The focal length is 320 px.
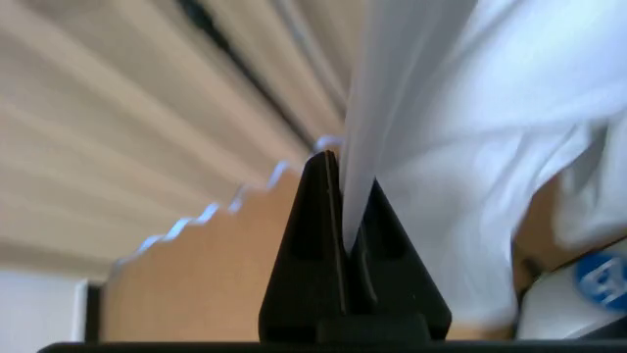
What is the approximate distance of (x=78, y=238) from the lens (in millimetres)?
1247

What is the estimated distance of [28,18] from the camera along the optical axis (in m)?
0.592

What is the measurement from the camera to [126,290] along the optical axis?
4.820ft

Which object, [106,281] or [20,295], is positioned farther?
[106,281]

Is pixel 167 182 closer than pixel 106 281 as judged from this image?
Yes

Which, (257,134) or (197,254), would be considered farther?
(197,254)

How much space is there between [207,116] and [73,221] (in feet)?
2.284

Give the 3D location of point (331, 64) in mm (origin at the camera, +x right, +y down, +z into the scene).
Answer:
(59, -310, 859)

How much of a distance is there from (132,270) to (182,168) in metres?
0.748

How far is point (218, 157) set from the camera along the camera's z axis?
1068 mm

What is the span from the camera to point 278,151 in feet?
3.602

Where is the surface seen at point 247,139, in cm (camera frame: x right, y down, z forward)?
(-20.7, -12.7, 104.9)

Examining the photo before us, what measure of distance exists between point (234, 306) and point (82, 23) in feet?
3.298

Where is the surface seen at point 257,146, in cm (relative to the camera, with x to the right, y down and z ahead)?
(-18.1, -10.9, 108.8)

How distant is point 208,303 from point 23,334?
0.641 meters

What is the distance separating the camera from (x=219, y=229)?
4.435ft

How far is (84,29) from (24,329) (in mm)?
1143

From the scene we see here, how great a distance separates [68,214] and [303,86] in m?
0.942

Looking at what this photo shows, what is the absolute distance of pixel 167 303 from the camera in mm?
1349

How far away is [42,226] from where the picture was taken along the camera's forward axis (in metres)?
1.116

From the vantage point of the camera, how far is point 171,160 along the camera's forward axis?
3.391 ft
